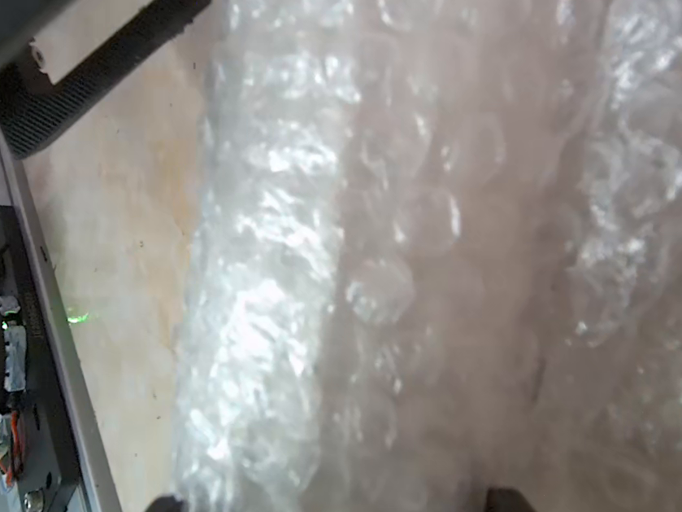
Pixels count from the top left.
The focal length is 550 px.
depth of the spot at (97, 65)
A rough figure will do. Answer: About 159 mm from the camera.
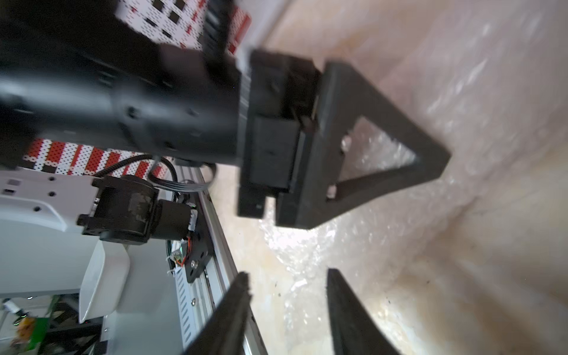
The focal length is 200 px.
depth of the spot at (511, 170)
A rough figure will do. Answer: About 120 mm from the camera.
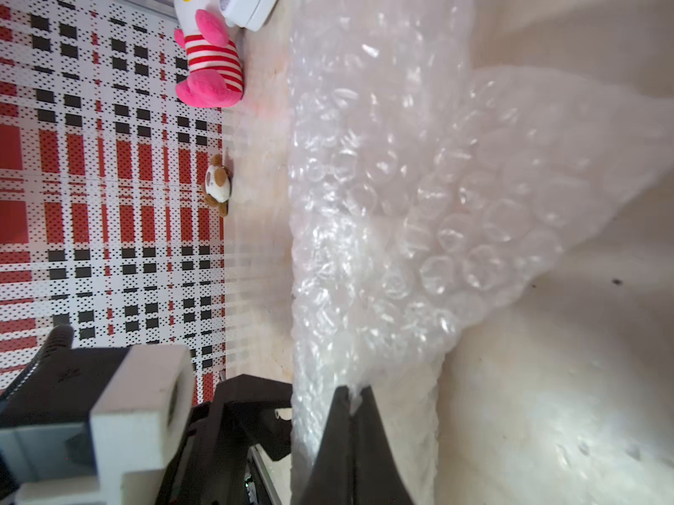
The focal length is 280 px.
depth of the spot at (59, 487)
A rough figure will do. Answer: About 104 mm from the camera.
